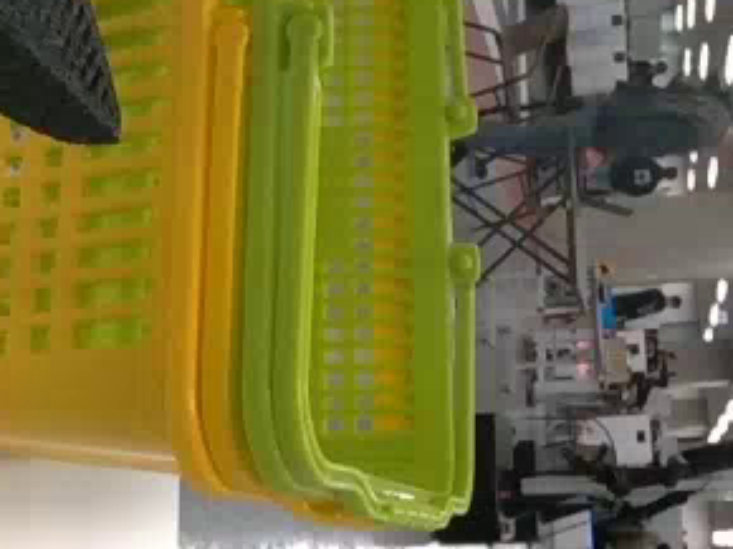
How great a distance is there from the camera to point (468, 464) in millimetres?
505

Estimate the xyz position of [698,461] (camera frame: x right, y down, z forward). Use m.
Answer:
(1.491, 0.841, 4.291)

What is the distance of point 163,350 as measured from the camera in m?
0.293

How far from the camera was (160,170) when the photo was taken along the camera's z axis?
1.033 ft

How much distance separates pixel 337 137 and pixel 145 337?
0.285 m

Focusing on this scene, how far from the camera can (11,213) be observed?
338mm

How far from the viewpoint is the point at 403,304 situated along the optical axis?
53.0cm

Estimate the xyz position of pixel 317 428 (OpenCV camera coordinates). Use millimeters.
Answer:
(-25, 80, 520)

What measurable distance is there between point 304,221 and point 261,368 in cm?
4.6

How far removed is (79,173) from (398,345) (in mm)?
233

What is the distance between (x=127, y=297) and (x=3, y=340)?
5.1 centimetres

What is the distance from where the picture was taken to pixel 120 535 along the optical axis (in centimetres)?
60.0

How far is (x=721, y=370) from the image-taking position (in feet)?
27.049

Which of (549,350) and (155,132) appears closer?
(155,132)

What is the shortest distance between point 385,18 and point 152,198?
0.306 metres

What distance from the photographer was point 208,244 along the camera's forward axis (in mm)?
296

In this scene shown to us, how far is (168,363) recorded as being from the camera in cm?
28.8

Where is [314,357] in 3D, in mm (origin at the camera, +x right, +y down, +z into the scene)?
(-26, 44, 531)

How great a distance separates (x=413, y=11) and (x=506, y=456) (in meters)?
4.352
